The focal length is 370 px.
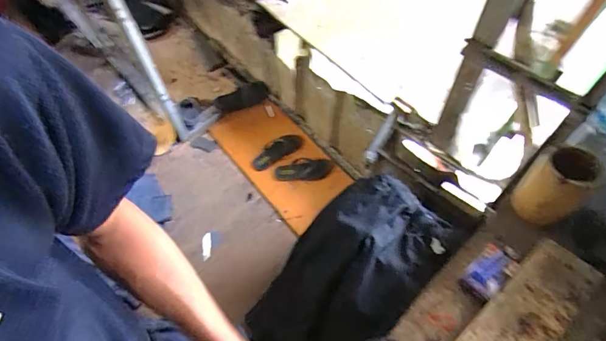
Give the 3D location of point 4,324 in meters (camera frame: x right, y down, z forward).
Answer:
(-0.166, 0.086, 0.203)

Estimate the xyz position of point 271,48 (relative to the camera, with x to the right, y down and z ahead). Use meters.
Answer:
(-0.156, -0.607, 1.819)

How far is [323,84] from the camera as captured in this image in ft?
5.280

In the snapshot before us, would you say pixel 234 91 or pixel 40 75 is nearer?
pixel 40 75

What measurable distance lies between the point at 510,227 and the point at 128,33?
150.8 centimetres

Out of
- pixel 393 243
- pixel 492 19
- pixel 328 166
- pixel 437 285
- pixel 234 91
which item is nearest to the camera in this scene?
pixel 437 285

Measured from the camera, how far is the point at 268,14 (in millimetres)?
1729

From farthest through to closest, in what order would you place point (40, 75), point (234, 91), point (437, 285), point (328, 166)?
point (234, 91)
point (328, 166)
point (437, 285)
point (40, 75)

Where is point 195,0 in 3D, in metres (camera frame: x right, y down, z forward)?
(-0.731, -1.151, 2.476)

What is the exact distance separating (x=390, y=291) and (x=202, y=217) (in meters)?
0.992

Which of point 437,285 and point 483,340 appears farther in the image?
point 437,285

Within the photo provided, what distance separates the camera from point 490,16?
833mm

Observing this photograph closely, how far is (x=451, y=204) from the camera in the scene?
122.4 centimetres

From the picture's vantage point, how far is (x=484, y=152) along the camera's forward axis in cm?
119.6

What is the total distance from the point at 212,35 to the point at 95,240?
226.0 centimetres

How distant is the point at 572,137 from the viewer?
2.095 feet

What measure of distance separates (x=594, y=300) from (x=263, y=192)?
133.3cm

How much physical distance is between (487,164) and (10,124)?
4.009 ft

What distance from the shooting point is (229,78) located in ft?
7.508

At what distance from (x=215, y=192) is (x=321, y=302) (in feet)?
2.889

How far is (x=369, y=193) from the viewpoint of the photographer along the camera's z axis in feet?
3.712

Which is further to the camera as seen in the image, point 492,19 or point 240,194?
point 240,194

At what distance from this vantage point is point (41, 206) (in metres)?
0.222
